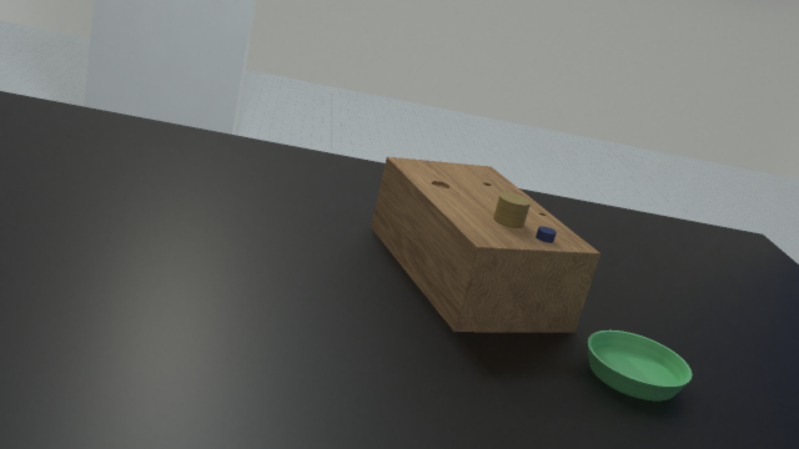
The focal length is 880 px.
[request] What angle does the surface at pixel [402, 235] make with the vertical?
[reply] 0 deg
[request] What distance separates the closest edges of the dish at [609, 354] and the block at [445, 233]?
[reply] 1.0 in
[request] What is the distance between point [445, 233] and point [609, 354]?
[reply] 6.3 in
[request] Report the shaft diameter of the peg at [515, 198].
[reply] 1.0 in
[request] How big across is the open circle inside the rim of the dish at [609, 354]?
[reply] 3.0 in
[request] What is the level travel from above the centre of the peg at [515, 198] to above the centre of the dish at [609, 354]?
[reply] 5.4 in
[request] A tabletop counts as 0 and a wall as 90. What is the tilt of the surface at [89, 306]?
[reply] 0 deg
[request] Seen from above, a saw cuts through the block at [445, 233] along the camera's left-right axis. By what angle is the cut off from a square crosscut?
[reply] 26 deg
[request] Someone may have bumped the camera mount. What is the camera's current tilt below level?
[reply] 21 deg
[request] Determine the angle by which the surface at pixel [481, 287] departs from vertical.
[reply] 0 deg
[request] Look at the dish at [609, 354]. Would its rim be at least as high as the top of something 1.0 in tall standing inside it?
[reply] no
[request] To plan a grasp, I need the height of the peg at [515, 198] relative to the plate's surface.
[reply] 0.8 in
